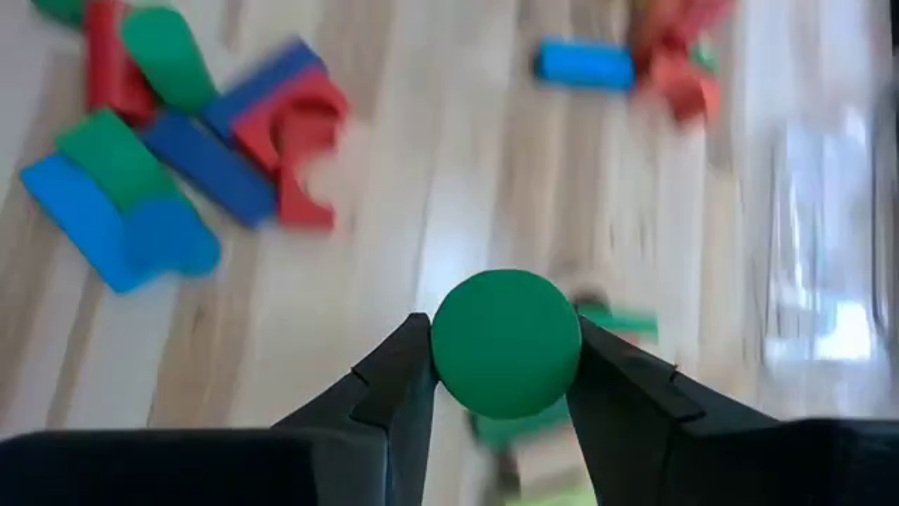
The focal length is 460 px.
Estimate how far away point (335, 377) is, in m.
0.27
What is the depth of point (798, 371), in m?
0.36
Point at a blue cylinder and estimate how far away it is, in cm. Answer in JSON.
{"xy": [582, 63], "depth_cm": 32.9}
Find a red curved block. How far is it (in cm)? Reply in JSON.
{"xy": [120, 92], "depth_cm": 23.2}
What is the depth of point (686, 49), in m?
0.33
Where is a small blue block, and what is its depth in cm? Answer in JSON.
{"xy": [61, 184], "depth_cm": 22.8}
